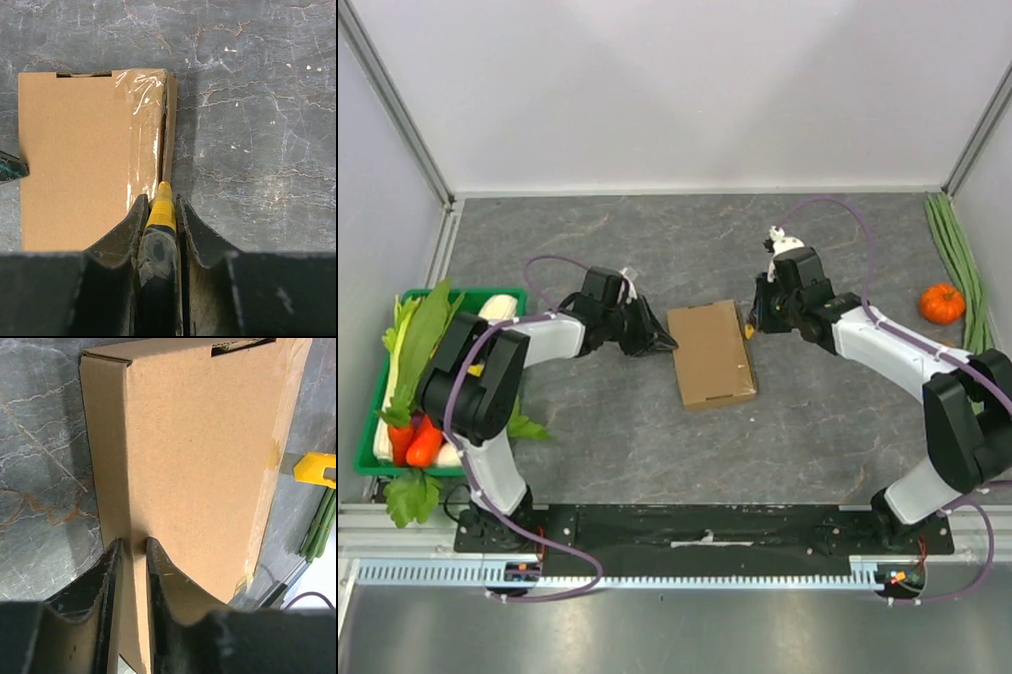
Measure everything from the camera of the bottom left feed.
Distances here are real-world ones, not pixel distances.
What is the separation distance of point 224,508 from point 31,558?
0.353 feet

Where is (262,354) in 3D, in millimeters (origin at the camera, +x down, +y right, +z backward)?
(-69, 43, -148)

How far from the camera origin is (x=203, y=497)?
16.5cm

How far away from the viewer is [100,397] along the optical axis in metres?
0.113

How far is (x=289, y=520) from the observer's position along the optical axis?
46.5 cm

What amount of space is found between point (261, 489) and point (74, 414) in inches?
5.41

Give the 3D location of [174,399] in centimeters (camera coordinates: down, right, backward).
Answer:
(-3.9, 0.2, -11.8)

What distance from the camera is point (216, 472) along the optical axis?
0.163m

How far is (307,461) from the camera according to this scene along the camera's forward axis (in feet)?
0.719

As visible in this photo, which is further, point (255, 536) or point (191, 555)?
point (255, 536)

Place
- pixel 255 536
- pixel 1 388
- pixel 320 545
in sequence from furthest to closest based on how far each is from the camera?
1. pixel 320 545
2. pixel 255 536
3. pixel 1 388

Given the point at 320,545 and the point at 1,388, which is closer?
the point at 1,388

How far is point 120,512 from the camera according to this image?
0.136 m

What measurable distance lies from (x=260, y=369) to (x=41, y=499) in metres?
0.116

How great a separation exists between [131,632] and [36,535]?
8.1 cm

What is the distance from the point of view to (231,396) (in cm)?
14.5

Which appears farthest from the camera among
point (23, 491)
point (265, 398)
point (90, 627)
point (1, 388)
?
point (265, 398)

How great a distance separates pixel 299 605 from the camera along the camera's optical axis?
32.82 inches

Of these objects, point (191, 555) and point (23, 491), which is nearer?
point (23, 491)

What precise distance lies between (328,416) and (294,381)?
0.861 ft

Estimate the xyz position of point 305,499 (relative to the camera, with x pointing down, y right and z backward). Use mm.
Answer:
(-9, 202, -492)

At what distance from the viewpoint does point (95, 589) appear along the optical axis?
3.39 inches

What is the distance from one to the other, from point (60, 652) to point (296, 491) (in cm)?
43.1
